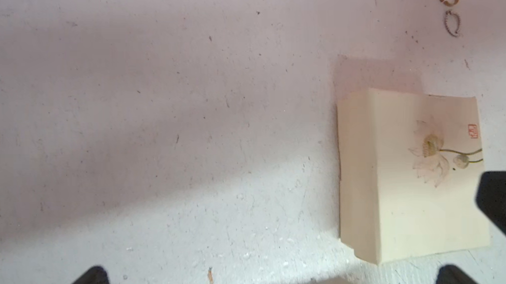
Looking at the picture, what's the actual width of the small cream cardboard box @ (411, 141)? 94mm
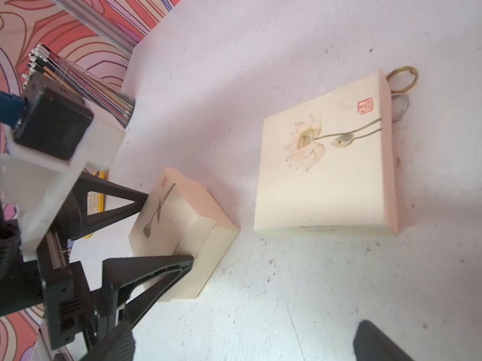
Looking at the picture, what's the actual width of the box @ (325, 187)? 92mm
